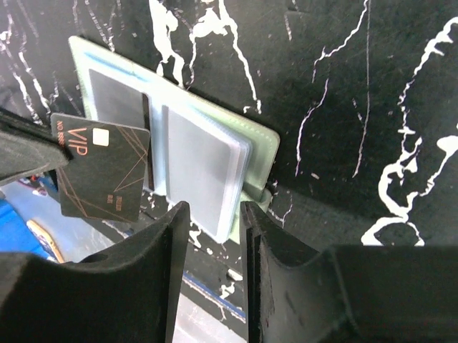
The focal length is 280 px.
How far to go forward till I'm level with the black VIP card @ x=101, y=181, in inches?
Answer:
Close to 1.3 in.
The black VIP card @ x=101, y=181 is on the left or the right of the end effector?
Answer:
From what I can see, left.
